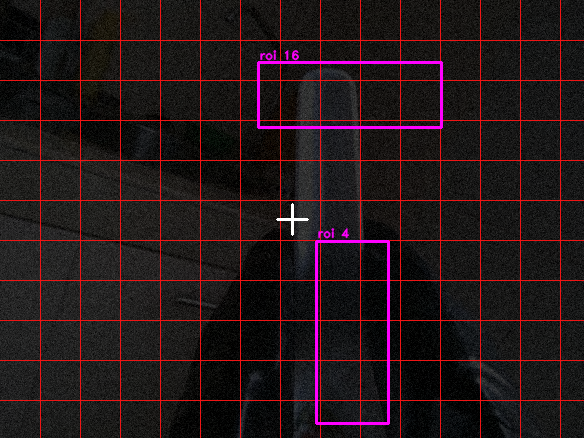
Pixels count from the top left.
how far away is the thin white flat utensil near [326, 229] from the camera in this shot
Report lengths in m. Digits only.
0.088
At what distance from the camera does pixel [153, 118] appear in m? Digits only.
0.929
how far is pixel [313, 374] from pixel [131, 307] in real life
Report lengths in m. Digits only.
0.481
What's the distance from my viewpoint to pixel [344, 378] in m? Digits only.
0.086
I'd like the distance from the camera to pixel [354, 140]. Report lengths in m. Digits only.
0.098
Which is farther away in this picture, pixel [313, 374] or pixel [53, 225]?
pixel [53, 225]
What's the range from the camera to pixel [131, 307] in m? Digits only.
0.503
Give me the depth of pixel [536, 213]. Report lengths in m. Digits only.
0.408
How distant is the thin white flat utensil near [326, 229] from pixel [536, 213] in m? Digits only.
0.414
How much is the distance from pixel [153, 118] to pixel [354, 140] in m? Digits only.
0.933
